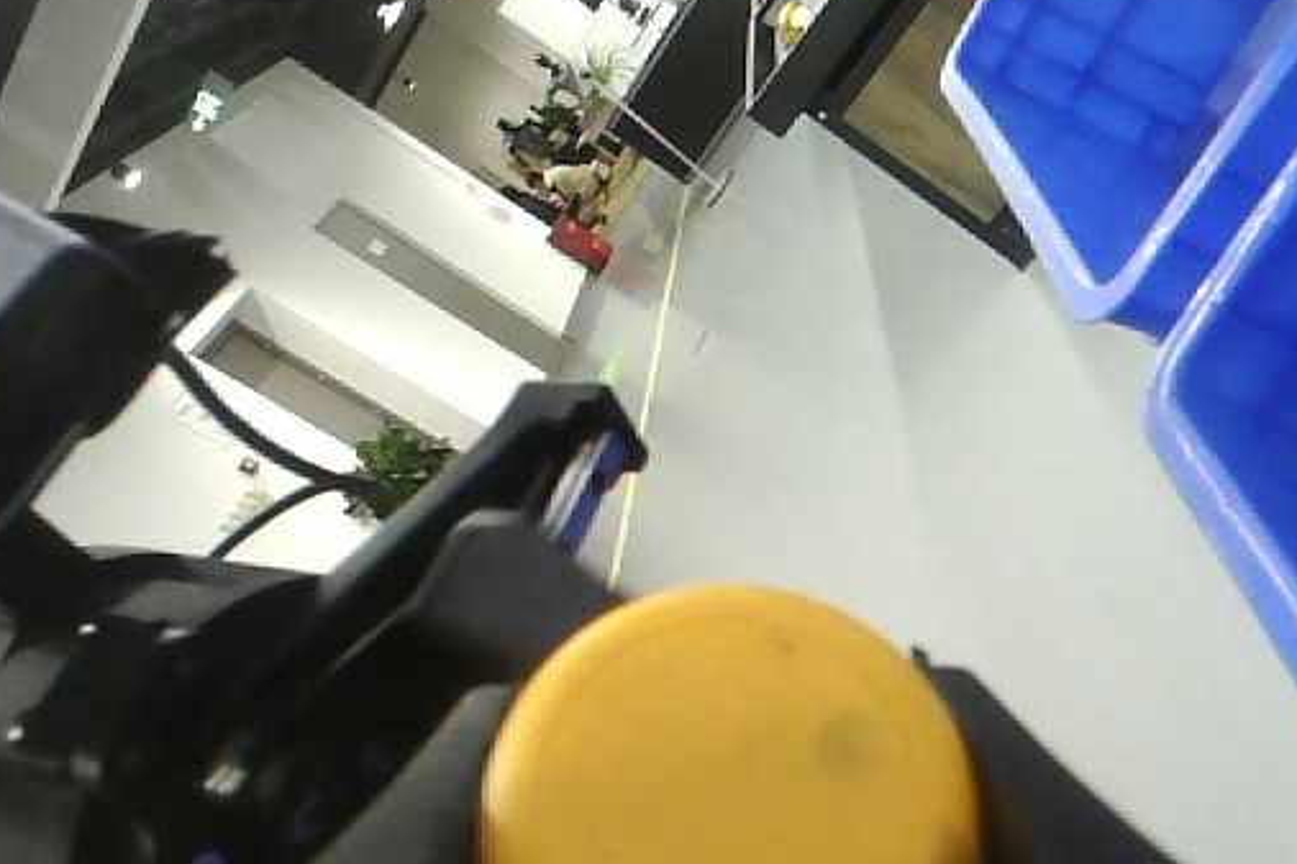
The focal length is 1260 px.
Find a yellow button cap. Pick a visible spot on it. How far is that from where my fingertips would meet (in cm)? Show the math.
Where the fingertips would meet: at (729, 770), depth: about 11.7 cm
Yellow button cap: at (731, 826), depth: about 8.9 cm
Forward = object depth - fingertip depth = 8.9 - 11.7 = -2.8 cm
Right of the fingertips: about -0.1 cm
Down from the fingertips: about -0.4 cm
Distance = sqrt(forward^2 + right^2 + down^2) = sqrt((-2.8)^2 + (-0.1)^2 + (-0.4)^2) = 2.8 cm
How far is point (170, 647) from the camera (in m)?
0.16
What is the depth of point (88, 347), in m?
0.17
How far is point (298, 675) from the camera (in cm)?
16.8
